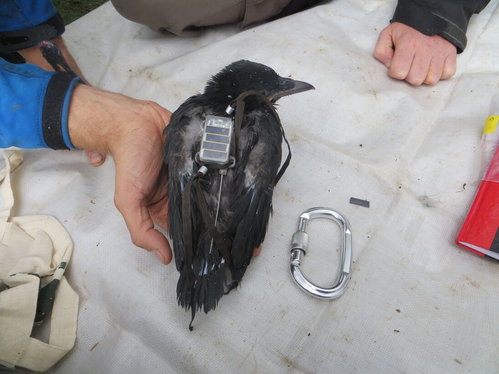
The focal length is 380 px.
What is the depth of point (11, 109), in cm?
42.3
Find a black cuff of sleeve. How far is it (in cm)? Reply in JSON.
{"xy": [55, 110], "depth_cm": 44.0}
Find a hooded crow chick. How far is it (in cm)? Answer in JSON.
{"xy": [235, 185], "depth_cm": 38.6}
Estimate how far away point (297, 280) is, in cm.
42.2
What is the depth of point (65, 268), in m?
0.46
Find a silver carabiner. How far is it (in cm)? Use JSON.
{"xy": [303, 246], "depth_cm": 43.2}
